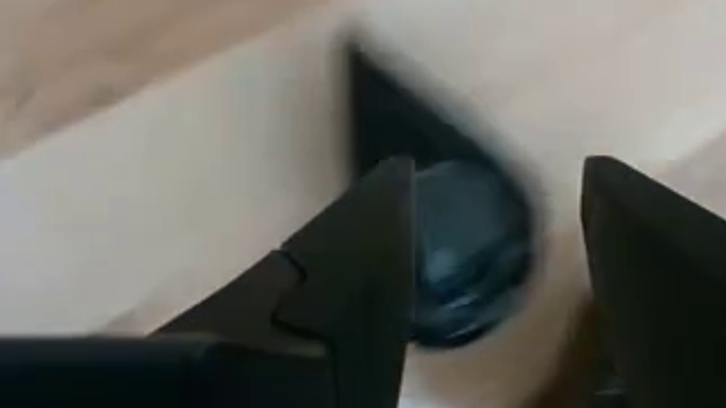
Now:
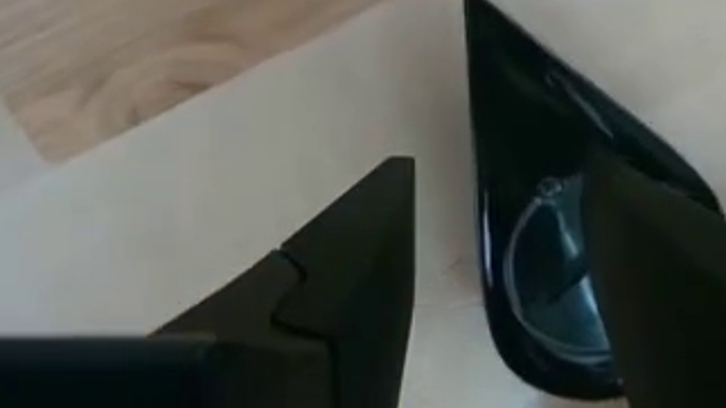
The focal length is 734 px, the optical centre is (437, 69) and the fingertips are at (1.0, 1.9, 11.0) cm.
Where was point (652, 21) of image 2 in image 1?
[490, 44]
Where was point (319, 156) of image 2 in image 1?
[210, 160]
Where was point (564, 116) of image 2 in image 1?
[419, 127]
